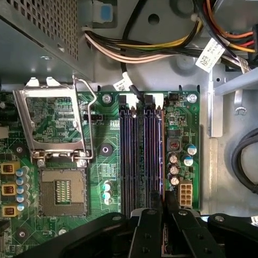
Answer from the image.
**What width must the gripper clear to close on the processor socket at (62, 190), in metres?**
The breadth of the processor socket at (62, 190) is about 0.039 m.

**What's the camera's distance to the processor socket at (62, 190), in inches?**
The camera sees the processor socket at (62, 190) at a depth of 7.2 in.

